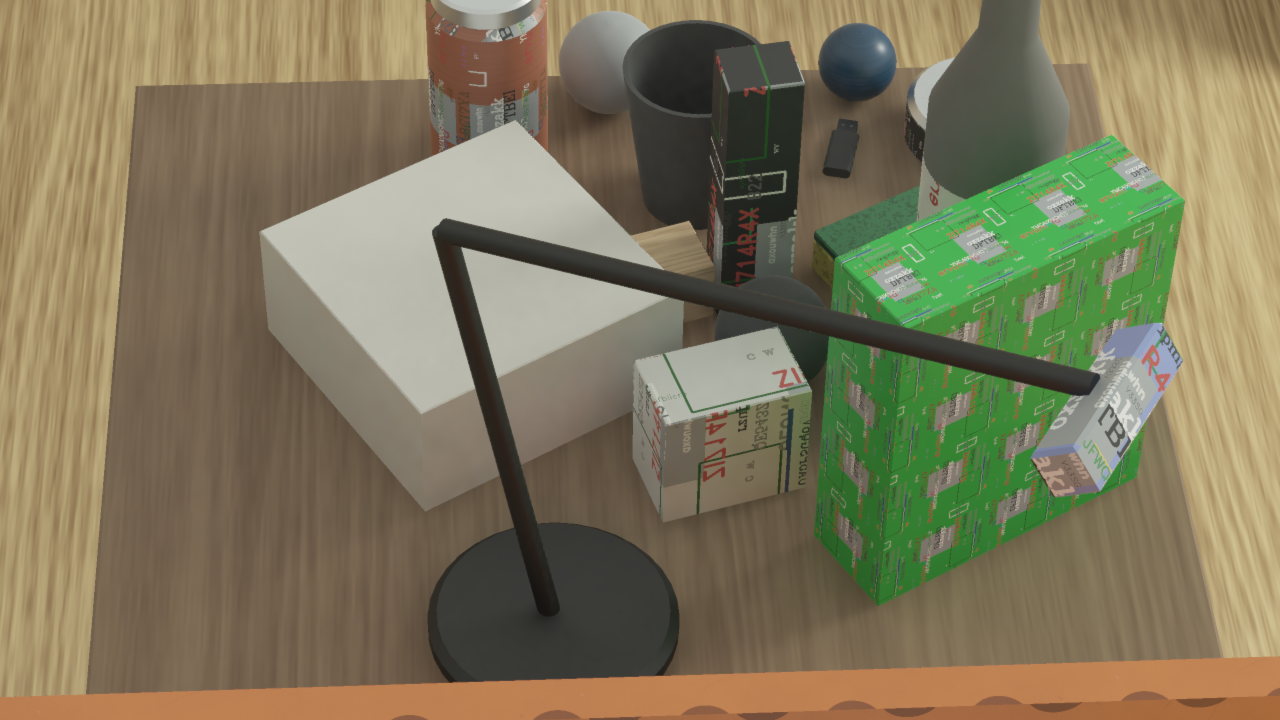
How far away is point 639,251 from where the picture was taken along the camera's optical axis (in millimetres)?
1865

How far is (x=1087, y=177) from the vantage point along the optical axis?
67.61 inches

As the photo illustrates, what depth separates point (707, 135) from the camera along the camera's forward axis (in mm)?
1925

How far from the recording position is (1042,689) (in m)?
1.32

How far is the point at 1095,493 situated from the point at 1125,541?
0.03 m

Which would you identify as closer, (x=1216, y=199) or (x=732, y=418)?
(x=732, y=418)

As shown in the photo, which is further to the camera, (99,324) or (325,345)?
(99,324)

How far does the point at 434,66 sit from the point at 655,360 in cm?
26.4

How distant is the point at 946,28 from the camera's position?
325.4cm

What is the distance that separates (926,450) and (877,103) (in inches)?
16.29

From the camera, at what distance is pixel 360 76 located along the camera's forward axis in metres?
3.19

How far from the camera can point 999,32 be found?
1736mm

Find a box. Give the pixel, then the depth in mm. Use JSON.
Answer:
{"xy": [720, 423], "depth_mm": 1785}

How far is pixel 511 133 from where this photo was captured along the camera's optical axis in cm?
193.3

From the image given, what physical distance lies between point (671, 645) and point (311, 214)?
0.34 metres

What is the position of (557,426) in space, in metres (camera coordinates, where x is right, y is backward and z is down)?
(-0.046, -1.853, 0.037)

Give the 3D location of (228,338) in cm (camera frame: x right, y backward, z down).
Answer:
(-23.7, -192.3, -1.2)

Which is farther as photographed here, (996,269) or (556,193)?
(556,193)
